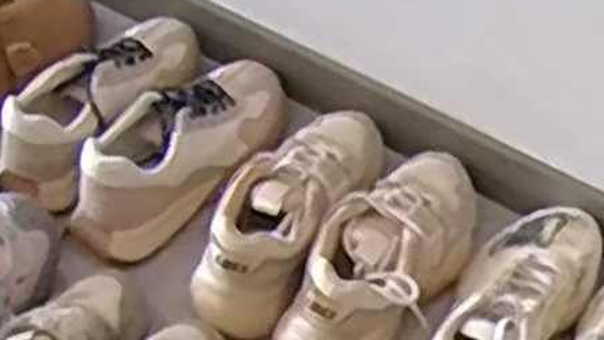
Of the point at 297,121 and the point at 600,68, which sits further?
the point at 297,121

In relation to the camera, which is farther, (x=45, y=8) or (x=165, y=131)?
(x=45, y=8)

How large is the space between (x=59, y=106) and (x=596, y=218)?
51.9cm

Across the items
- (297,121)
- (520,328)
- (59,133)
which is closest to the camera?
(520,328)

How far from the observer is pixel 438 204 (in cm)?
96.4

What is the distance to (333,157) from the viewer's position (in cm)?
97.1

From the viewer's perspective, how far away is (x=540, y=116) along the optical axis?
1.00 meters

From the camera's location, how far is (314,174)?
95.0 centimetres

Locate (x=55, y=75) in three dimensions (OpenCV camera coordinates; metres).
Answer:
(-0.237, -0.091, 1.042)

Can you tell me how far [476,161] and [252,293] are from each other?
290 millimetres

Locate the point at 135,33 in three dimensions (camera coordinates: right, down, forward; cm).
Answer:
(-16.8, -13.8, 109.7)

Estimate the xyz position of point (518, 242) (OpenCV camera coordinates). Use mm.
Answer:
(194, 65, 973)

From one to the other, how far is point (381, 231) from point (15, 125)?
34.6cm

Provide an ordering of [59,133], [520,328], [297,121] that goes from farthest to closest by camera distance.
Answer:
[297,121] → [59,133] → [520,328]

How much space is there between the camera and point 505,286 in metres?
0.89

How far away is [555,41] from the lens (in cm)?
93.7

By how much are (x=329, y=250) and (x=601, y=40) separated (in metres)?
0.29

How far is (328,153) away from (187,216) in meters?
0.15

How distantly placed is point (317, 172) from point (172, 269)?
17.9 cm

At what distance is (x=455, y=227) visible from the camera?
97.2cm

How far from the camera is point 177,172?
3.191 feet

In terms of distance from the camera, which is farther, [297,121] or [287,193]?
[297,121]

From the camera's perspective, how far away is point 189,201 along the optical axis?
1.00 meters
